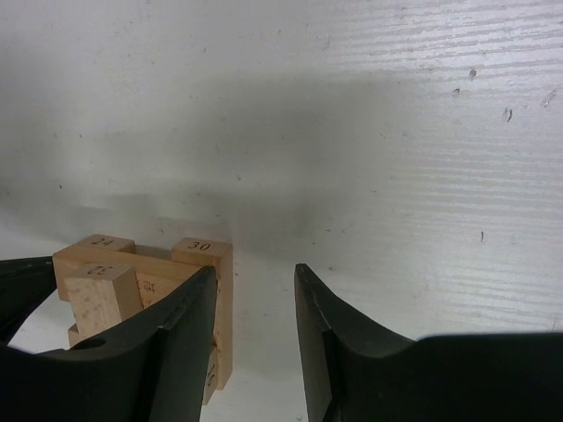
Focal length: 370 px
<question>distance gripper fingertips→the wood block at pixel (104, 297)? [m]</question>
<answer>0.060 meters</answer>
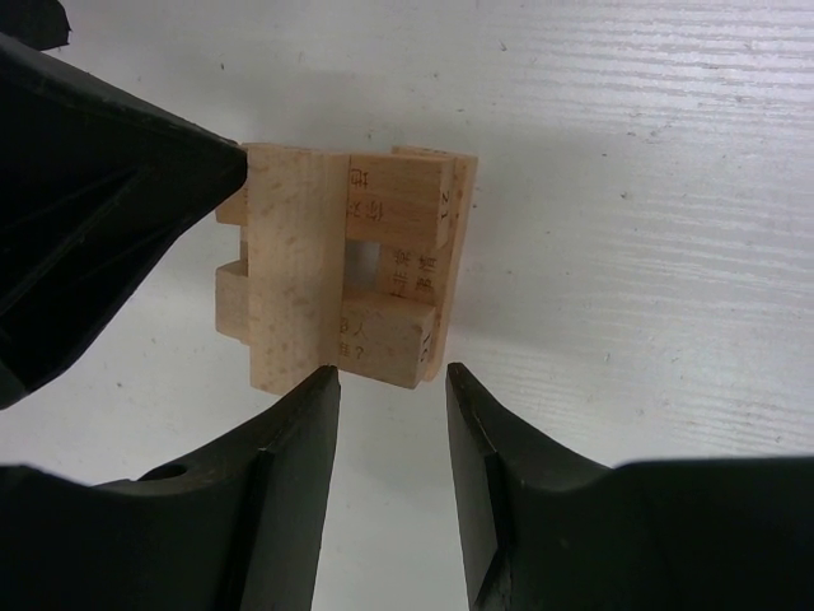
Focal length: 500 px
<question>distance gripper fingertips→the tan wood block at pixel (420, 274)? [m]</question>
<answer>0.033 meters</answer>
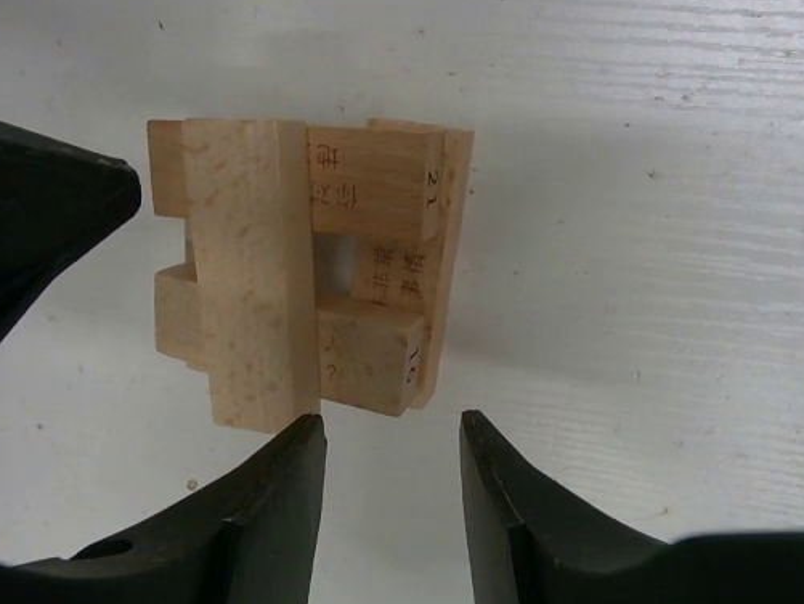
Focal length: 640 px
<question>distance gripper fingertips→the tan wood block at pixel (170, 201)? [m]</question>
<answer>0.081 meters</answer>
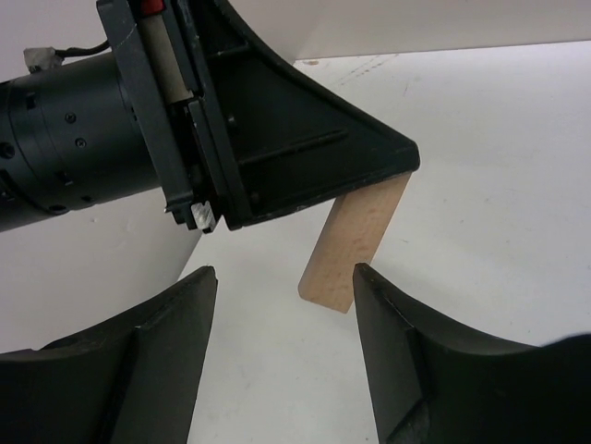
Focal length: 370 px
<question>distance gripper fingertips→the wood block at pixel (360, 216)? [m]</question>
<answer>0.041 meters</answer>
